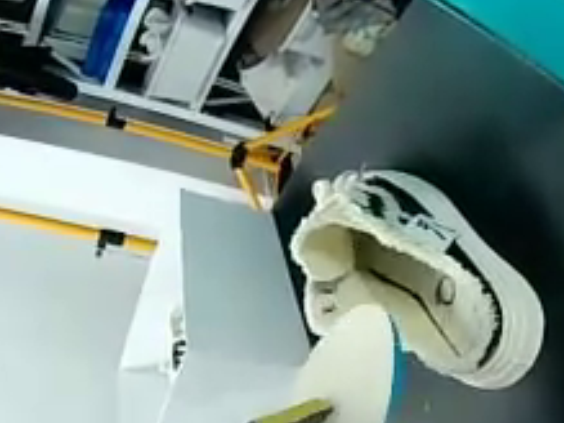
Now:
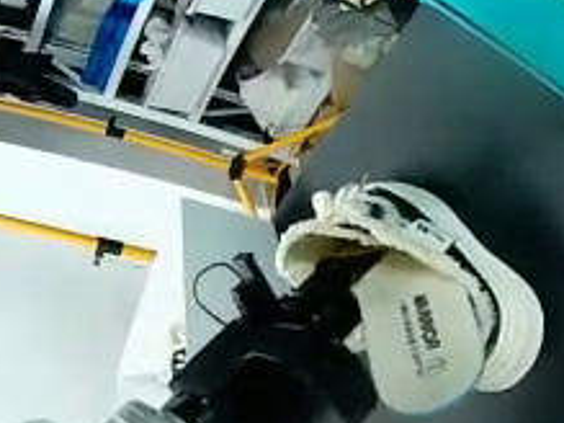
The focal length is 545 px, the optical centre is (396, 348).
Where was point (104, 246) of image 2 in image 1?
[106, 237]
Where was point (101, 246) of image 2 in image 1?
[103, 237]
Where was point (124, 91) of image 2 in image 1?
[125, 82]
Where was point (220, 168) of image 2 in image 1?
[221, 157]
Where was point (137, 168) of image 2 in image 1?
[139, 159]
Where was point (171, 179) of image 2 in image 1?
[173, 168]
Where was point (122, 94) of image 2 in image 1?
[122, 84]
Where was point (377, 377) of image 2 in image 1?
moved
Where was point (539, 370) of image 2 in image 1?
[540, 367]
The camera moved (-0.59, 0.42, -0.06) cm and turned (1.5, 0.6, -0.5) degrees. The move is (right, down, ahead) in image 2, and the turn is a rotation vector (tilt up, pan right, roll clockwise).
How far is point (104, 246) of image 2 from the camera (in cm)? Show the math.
Same point in image 1: (106, 237)
Lens distortion: too large to triangulate
Estimated depth: about 141.5 cm
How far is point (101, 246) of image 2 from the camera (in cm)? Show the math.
Same point in image 1: (103, 237)
Lens distortion: too large to triangulate
Estimated depth: about 141.0 cm
